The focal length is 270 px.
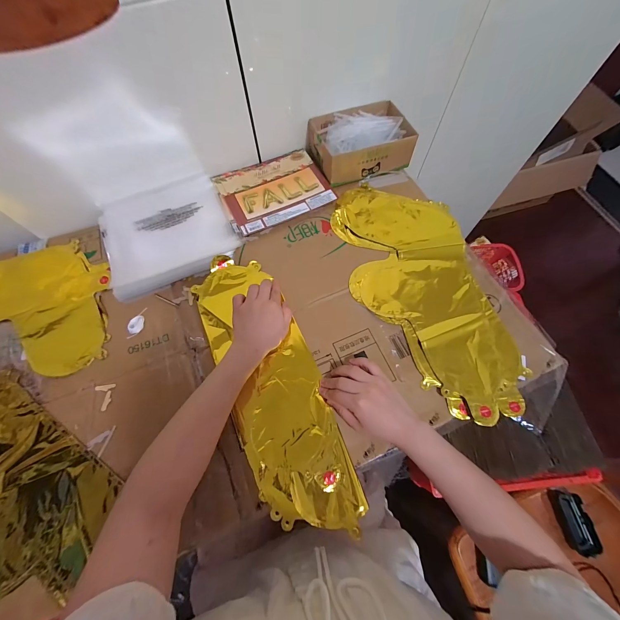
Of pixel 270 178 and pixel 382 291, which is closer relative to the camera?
pixel 382 291

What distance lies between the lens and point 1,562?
33.3cm

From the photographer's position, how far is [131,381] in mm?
413

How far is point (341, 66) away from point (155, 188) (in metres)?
0.47

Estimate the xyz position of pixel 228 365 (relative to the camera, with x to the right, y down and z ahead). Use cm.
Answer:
(-10.4, 7.2, 35.3)

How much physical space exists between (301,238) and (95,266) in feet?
1.26

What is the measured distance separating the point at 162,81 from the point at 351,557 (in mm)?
779

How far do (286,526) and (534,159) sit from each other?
5.441 feet

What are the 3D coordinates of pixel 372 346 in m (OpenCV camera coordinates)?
(0.100, 0.057, 0.434)

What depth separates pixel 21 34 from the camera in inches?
13.08

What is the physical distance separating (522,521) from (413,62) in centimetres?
79.8

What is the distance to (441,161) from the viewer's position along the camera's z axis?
122.5cm

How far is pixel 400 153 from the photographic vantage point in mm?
546

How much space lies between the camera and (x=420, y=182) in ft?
4.32

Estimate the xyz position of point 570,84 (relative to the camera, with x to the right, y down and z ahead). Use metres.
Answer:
(0.766, -0.663, 0.807)

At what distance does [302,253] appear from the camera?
1.666 feet

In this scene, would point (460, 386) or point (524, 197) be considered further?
point (524, 197)

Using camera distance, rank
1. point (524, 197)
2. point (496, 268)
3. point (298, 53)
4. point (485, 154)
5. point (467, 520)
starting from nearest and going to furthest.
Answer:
point (467, 520) < point (298, 53) < point (496, 268) < point (485, 154) < point (524, 197)

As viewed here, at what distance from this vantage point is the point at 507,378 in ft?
1.36

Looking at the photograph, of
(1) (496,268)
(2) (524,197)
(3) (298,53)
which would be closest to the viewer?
(3) (298,53)

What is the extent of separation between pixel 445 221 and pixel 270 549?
619 mm

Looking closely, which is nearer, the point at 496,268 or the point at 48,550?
the point at 48,550

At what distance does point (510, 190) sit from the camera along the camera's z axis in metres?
1.73
